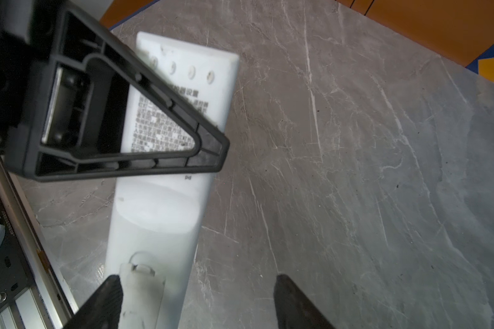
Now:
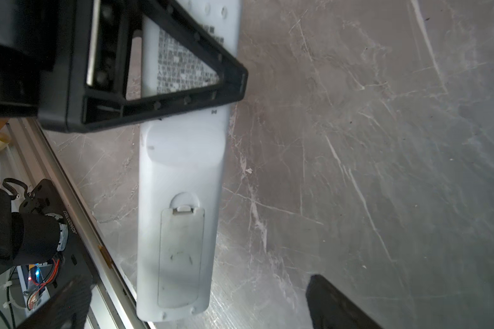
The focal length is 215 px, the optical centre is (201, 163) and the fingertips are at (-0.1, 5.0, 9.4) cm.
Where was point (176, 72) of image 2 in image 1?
[152, 131]
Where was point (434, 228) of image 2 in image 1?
[304, 251]
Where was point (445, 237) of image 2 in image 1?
[310, 257]
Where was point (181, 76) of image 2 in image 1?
[156, 137]
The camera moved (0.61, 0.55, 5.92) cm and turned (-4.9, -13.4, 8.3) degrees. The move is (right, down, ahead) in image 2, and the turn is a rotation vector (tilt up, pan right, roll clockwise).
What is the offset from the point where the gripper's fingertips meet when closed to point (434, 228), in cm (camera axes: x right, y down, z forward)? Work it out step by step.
Match in image 1: (304, 251)
Lens distortion: small
Corrected for the turn = (304, 251) rotated by (4.9, 13.4, -8.3) degrees = (383, 221)
Disparity in x = 383 - 434 = -51 px
Pixels from centre = 383 - 201 = 182 px
Depth = (focal length * move right - pixels from centre * move ahead) / disparity = (215 * 0.61 - 182 * 5.92) / (-51) = (131.15 - 1077.44) / (-51) = -946.29 / (-51) = 18.6 cm
Right of the camera ~ 20.3 cm
Down from the camera ~ 5.3 cm
Offset = (right, down, depth) - fingertips = (20.3, 5.3, 18.6) - (-0.1, 5.0, 9.4) = (20.4, 0.3, 9.2) cm
If I closed now, would that point be between the fingertips? no
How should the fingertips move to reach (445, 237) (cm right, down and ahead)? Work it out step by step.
Match in image 1: (310, 257)
Lens distortion: small
Corrected for the turn = (310, 257) rotated by (4.9, 13.4, -8.3) degrees = (392, 227)
Disparity in x = 392 - 445 = -53 px
Pixels from centre = 392 - 201 = 191 px
Depth = (focal length * move right - pixels from centre * move ahead) / disparity = (215 * 0.61 - 191 * 5.92) / (-53) = (131.15 - 1130.72) / (-53) = -999.57 / (-53) = 18.9 cm
Right of the camera ~ 21.6 cm
Down from the camera ~ 6.1 cm
Offset = (right, down, depth) - fingertips = (21.6, 6.1, 18.9) - (-0.1, 5.0, 9.4) = (21.7, 1.1, 9.5) cm
If I closed now, would that point be between the fingertips? no
